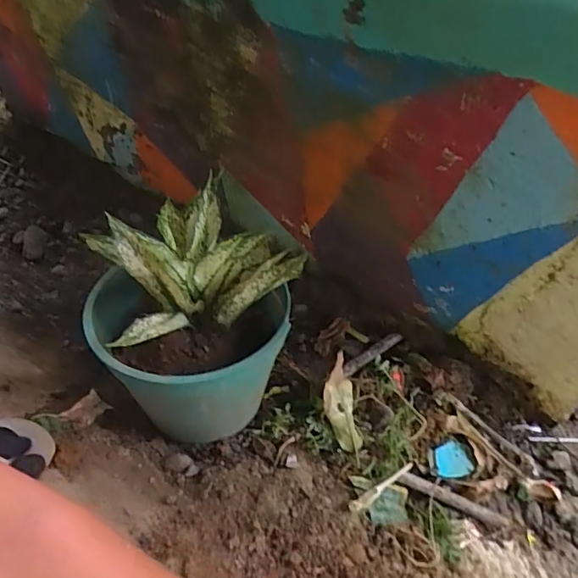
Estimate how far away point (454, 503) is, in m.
0.630
